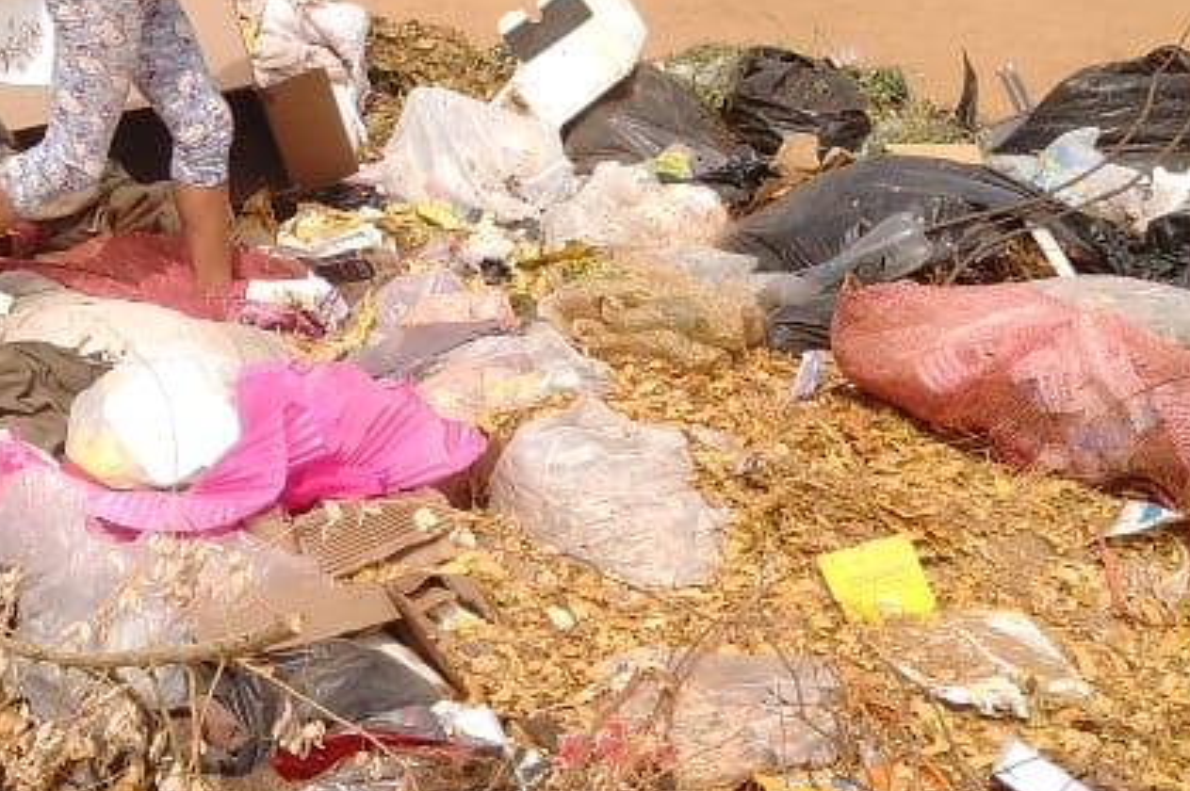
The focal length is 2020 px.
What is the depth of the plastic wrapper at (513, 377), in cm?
391.2
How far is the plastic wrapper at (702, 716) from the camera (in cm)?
294.5
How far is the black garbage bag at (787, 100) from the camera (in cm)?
543.0
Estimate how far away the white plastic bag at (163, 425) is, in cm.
328.3
